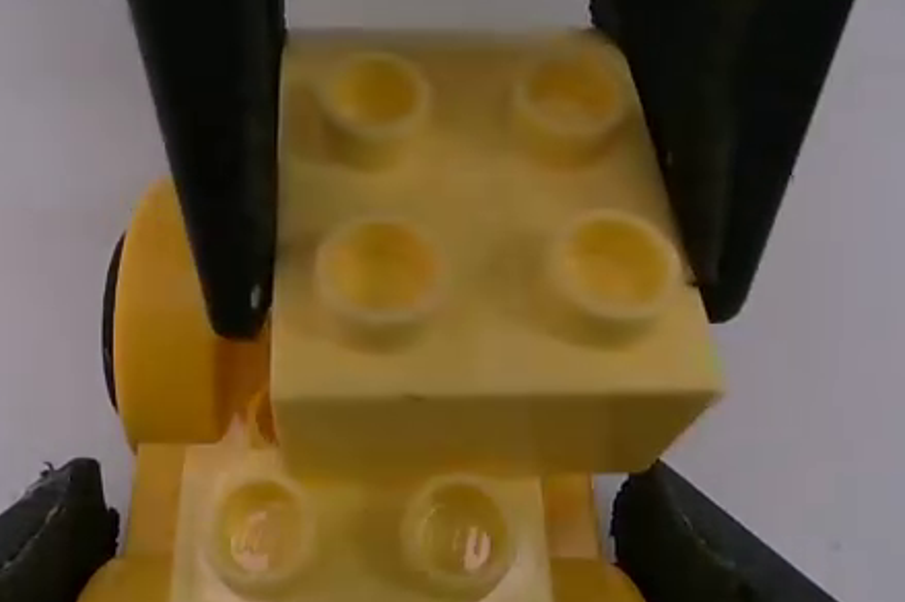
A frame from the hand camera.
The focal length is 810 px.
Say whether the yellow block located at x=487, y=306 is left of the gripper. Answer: No
